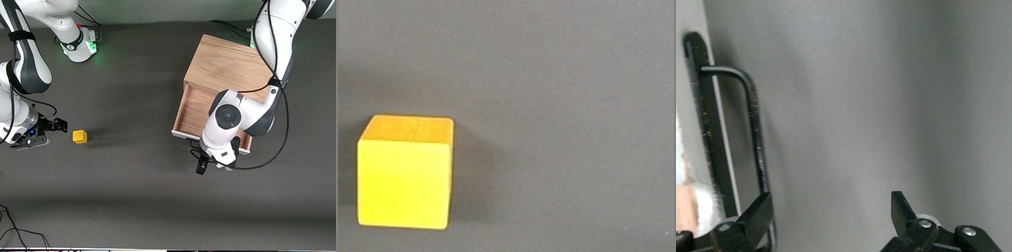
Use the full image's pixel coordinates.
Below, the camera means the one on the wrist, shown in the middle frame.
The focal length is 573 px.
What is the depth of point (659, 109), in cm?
34.7
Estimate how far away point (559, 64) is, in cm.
34.3
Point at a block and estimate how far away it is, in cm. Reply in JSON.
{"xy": [405, 174], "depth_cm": 31.0}
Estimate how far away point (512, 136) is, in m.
0.354
